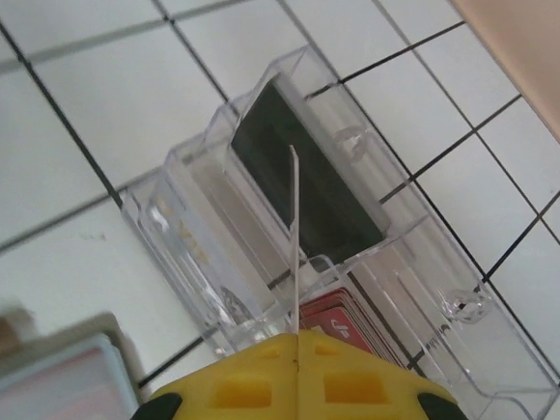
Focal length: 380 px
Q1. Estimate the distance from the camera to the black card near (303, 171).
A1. 17.6 cm

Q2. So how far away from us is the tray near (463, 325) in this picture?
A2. 27.8 cm

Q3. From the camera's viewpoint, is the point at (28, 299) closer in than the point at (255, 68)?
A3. yes

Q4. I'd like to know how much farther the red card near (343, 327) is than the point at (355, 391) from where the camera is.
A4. 10.1 cm

